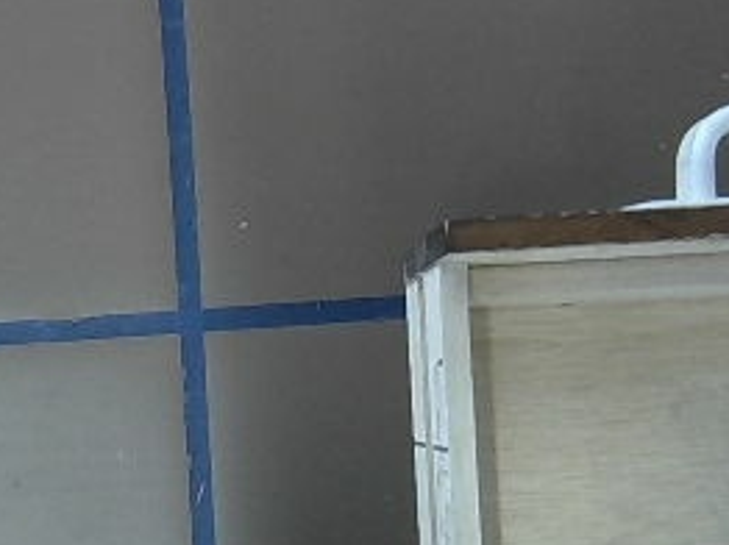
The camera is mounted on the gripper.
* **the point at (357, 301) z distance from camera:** 55.1 cm.
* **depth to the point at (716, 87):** 57.0 cm.
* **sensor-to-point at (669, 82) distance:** 56.8 cm.
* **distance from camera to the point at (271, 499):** 54.6 cm.
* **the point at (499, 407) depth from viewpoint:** 44.3 cm.
